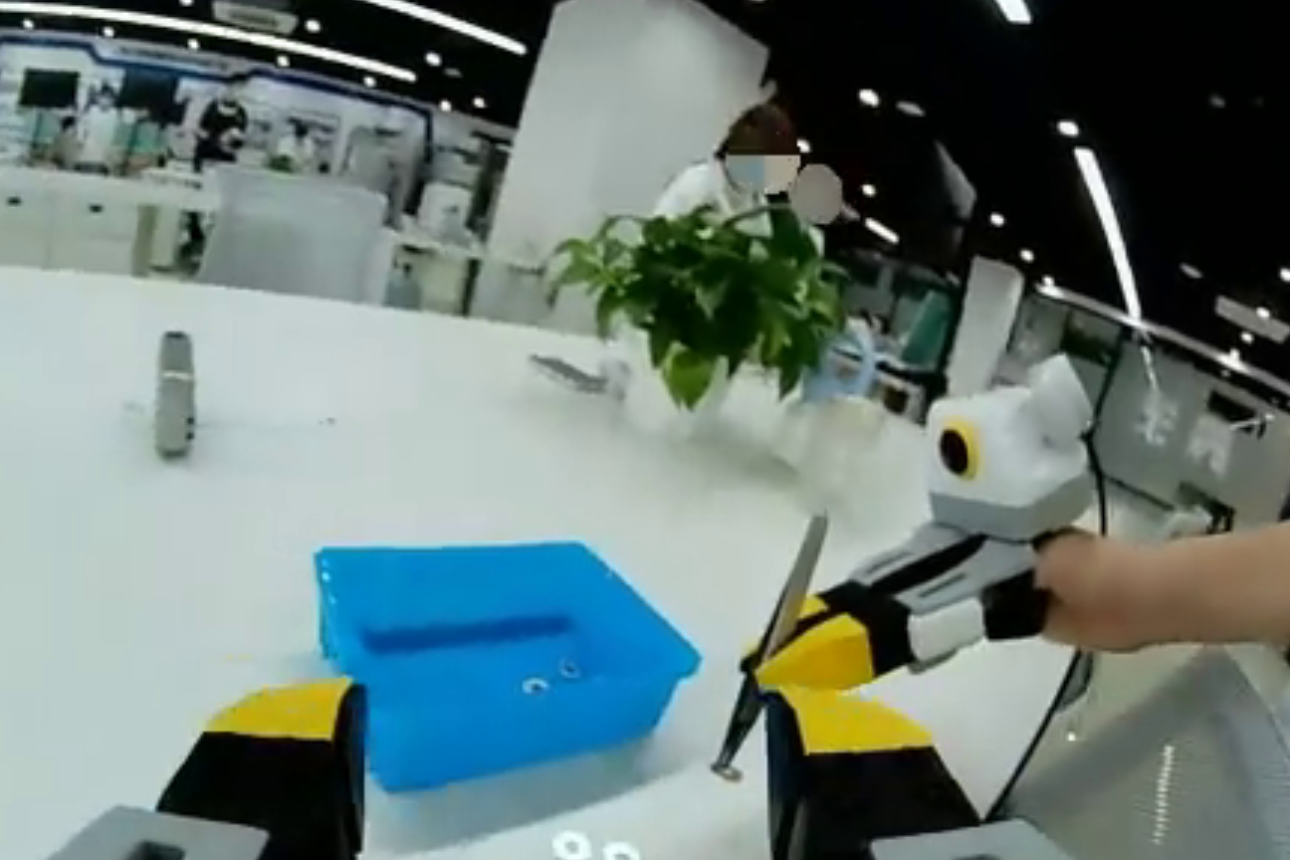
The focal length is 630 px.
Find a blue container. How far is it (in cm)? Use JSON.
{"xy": [500, 655], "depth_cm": 33.0}
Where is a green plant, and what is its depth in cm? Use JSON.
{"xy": [727, 297], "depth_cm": 73.1}
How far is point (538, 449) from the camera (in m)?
0.670
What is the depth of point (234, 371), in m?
0.622
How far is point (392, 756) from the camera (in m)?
0.210
